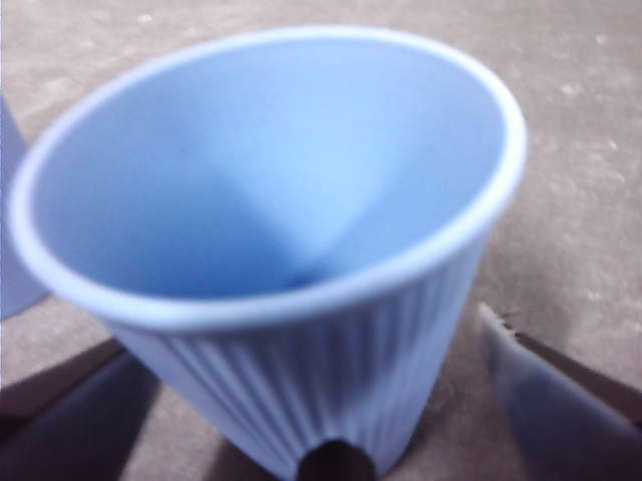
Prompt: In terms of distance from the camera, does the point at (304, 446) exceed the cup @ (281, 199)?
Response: no

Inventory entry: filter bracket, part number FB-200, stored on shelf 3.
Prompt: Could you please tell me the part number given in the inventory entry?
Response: The part number is FB-200.

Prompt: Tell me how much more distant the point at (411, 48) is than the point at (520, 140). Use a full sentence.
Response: The distance from the camera to the point at (411, 48) exceeds that to the point at (520, 140) by 1.1 inches.

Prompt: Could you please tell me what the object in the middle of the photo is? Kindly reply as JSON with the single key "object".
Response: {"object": "cup"}

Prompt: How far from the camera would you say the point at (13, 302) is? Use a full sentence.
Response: From the lens, the point at (13, 302) is about 7.5 inches away.

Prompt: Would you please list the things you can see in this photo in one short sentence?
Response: I can see a ribbed blue cup, part of another blue object at the left edge, dark gripper parts near the bottom, and a greyish-brown surface.

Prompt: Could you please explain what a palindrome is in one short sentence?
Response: A palindrome is a word or phrase that reads the same forwards and backwards, such as "level".

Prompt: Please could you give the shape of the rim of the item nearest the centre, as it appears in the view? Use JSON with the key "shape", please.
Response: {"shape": "oval"}

